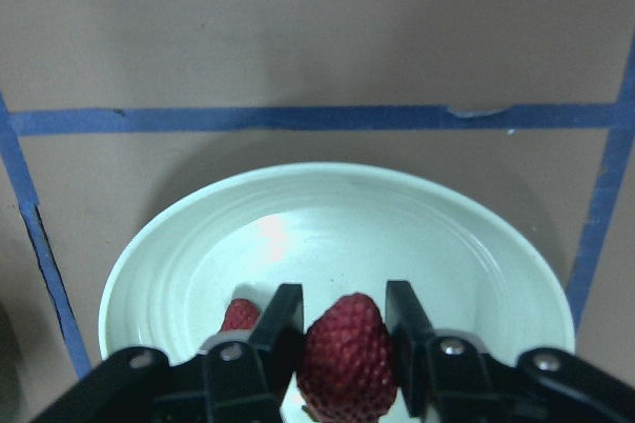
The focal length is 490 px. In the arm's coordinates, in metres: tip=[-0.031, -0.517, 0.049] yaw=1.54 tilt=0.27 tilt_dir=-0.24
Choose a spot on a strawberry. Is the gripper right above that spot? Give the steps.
Strawberry: at (346, 374)
Spot straight below the gripper: (342, 308)
Error right in the picture: about 0.002 m
Error up in the picture: about 0.012 m, ignoring height (the point only appears below the landing spot because of the viewpoint)
Picture right, in the arm's axes = (cos(yaw), sin(yaw)) = (cos(1.54), sin(1.54)) = (0.031, 1.000)
Picture up, in the arm's axes = (-sin(yaw), cos(yaw)) = (-1.000, 0.031)
Move = error right * picture right + error up * picture up = 0.002 * (0.031, 1.000) + 0.012 * (-1.000, 0.031) = (-0.012, 0.002) m
Goal = tip + move = (-0.031, -0.517) + (-0.012, 0.002) = (-0.043, -0.515) m
Distance to move = sqrt((-0.012)^2 + 0.002^2) = 0.012 m
Lined up (within 0.02 m)? 0.012 < 0.02, so yes
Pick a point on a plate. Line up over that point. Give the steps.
Plate: at (334, 227)
Spot straight below the gripper: (342, 308)
Error right in the picture: about -0.003 m
Error up in the picture: about 0.005 m
Picture right, in the arm's axes = (cos(yaw), sin(yaw)) = (cos(1.54), sin(1.54)) = (0.031, 1.000)
Picture up, in the arm's axes = (-sin(yaw), cos(yaw)) = (-1.000, 0.031)
Move = error right * picture right + error up * picture up = -0.003 * (0.031, 1.000) + 0.005 * (-1.000, 0.031) = (-0.005, -0.003) m
Goal = tip + move = (-0.031, -0.517) + (-0.005, -0.003) = (-0.036, -0.520) m
Distance to move = sqrt((-0.005)^2 + (-0.003)^2) = 0.006 m
Lined up before moving (within 0.02 m)? 0.006 < 0.02, so yes
